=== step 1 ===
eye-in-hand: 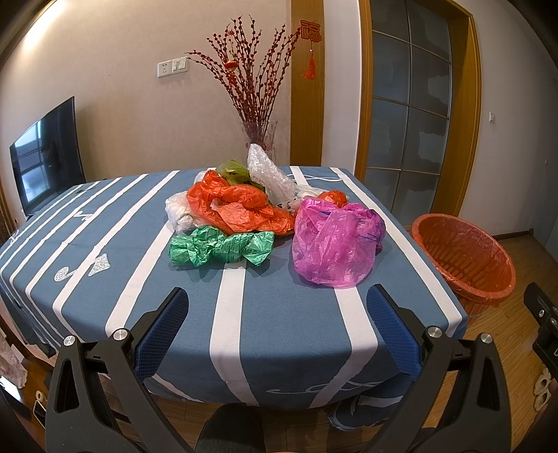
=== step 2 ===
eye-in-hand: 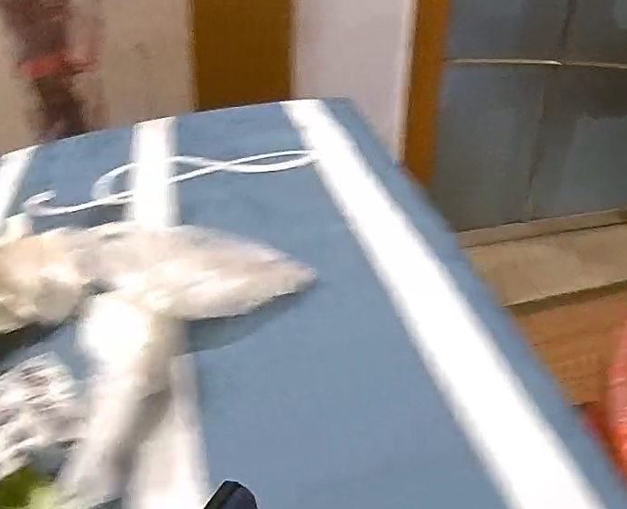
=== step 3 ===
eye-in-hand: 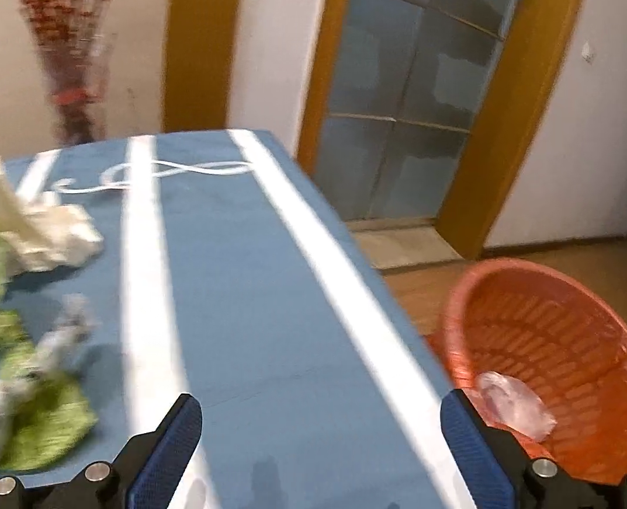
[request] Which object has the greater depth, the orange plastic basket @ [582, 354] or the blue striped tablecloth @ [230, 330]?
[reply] The orange plastic basket
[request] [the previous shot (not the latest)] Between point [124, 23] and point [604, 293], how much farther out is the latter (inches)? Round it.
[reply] About 25 inches
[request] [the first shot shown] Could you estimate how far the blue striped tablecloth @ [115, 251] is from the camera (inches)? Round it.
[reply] About 11 inches
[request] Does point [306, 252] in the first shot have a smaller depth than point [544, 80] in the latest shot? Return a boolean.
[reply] True
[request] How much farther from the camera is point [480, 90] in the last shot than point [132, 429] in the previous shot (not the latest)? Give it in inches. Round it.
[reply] 48 inches
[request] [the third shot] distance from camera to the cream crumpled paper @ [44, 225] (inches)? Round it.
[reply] About 8 inches
